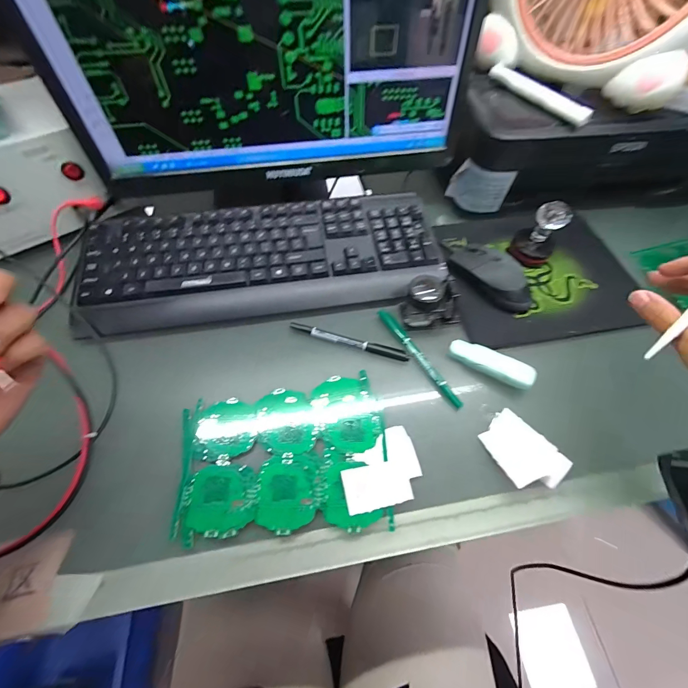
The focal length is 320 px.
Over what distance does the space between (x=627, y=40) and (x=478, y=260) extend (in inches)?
11.07

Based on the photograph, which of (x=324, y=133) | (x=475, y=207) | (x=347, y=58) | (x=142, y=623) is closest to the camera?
(x=347, y=58)

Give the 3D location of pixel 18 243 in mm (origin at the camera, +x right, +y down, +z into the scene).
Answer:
(-413, -128, 404)

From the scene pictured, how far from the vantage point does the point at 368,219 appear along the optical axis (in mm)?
418

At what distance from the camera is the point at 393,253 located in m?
0.398

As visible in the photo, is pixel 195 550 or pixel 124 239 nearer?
pixel 195 550

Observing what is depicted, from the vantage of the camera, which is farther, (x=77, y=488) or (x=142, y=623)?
(x=142, y=623)

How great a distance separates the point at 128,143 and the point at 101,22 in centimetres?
9.9

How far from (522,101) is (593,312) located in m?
0.284

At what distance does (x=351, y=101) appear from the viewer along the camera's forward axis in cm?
36.0

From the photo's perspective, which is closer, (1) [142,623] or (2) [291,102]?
(2) [291,102]

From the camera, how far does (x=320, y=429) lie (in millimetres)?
309

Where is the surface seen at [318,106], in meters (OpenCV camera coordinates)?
(-0.029, -0.268, 0.359)

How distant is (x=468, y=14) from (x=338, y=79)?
0.143 metres

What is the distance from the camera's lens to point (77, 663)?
2.331ft

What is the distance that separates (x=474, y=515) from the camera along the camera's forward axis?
0.940 feet

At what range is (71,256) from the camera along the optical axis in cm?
38.5

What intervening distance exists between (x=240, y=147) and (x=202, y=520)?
40.0cm

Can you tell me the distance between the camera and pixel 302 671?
44.4 cm

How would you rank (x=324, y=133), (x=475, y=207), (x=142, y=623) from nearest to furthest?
(x=324, y=133)
(x=475, y=207)
(x=142, y=623)

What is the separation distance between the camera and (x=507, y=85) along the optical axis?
41.7cm

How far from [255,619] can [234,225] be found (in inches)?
22.23

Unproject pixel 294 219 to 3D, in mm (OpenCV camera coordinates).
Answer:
(-63, -160, 409)
